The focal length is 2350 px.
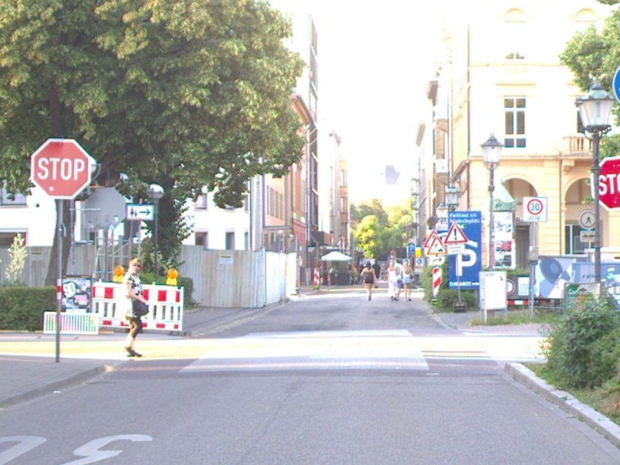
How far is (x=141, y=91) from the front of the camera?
53900 mm

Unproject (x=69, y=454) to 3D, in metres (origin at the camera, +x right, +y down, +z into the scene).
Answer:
(-2.01, 1.85, 19.80)

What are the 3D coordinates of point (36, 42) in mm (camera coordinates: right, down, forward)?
(-5975, -4139, 51975)

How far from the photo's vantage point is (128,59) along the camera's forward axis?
54.5 m

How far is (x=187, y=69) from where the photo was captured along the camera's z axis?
176 feet

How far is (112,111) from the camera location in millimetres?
55759

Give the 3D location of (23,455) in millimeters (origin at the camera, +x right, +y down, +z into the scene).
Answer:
(-2390, 1840, 19703)

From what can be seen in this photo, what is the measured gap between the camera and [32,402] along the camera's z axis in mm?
27205

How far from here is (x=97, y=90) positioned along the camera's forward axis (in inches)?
2425

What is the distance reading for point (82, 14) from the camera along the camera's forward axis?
177 feet

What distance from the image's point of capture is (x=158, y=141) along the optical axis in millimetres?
55037

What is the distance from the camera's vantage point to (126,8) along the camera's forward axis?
52.2 meters
